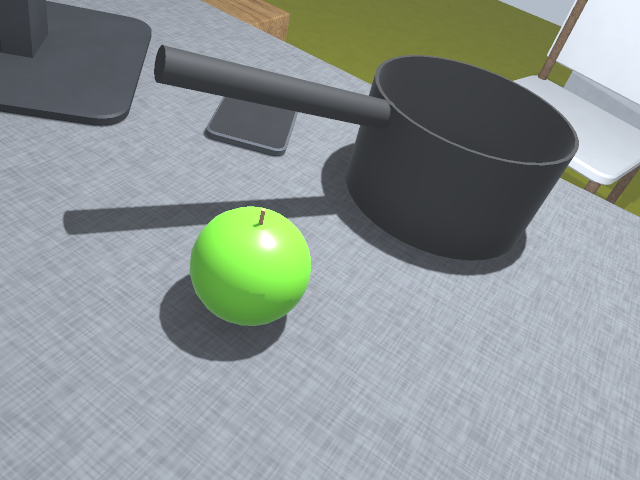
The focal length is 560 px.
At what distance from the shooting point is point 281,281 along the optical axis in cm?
31.1

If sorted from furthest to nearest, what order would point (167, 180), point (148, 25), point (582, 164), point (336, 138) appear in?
point (582, 164)
point (148, 25)
point (336, 138)
point (167, 180)

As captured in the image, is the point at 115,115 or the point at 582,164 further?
the point at 582,164

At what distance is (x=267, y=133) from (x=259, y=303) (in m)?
0.24

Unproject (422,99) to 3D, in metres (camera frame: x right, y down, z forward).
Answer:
(0.097, -0.133, 0.534)

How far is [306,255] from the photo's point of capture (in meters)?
0.33

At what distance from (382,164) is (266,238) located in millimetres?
154

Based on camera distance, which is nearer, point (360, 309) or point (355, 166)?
point (360, 309)

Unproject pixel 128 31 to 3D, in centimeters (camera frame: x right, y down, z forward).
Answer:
(-20.2, -22.0, 59.3)

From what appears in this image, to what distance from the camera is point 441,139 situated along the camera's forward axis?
38.9 centimetres

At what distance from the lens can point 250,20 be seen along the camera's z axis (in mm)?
1517

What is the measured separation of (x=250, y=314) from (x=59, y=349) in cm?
10.4

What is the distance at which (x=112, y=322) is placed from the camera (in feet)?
1.07

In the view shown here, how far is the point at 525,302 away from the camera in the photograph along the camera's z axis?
43.0cm

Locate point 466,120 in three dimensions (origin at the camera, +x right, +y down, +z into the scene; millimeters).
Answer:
(142, -115, 545)

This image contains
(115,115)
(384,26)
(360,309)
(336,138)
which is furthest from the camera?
(384,26)

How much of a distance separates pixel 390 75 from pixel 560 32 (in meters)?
1.46

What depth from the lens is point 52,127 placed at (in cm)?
45.2

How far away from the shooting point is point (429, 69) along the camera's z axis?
0.51 meters

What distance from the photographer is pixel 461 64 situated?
0.52 meters

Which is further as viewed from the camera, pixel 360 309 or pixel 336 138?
pixel 336 138

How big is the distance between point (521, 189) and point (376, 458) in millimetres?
220

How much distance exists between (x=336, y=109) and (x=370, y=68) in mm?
2445
